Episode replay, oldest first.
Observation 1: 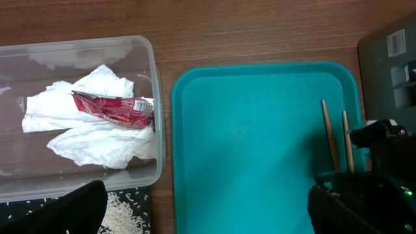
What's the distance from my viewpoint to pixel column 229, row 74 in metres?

Pixel column 229, row 74 sits about 0.358 metres away.

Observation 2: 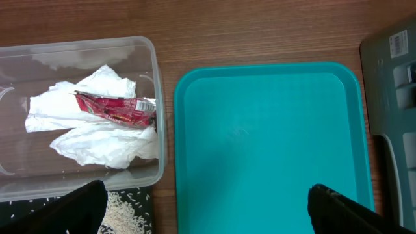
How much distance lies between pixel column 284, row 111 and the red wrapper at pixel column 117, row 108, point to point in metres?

Best guess: 0.269 metres.

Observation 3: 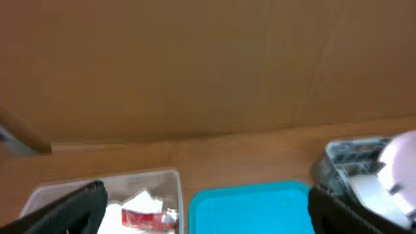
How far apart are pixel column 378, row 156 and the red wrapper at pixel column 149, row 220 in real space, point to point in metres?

0.589 metres

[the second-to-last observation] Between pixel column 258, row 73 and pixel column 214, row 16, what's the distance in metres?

~0.130 metres

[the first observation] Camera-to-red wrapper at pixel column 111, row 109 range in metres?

About 0.319 metres from the camera.

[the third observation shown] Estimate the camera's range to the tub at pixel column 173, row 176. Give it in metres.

0.475 metres from the camera.

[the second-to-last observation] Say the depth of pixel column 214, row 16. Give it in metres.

It's roughly 0.375 metres from the lens.

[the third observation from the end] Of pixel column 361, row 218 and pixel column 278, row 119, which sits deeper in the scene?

Probably pixel column 278, row 119.

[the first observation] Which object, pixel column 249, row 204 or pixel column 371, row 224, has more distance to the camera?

Pixel column 249, row 204 is deeper.

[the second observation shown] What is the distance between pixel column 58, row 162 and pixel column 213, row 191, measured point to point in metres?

They're about 0.263 metres apart.

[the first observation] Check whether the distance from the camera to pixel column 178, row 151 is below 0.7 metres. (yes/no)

Yes.

